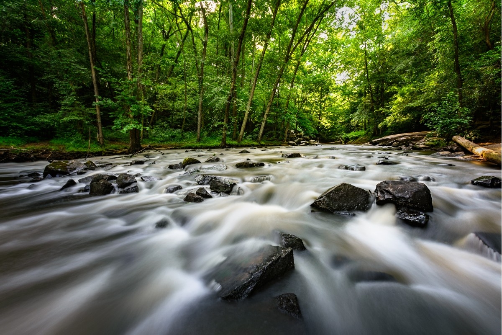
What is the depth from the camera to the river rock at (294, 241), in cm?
223.4
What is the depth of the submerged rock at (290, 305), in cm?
137.9
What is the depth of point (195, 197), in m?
3.707
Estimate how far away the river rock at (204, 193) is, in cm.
388.1
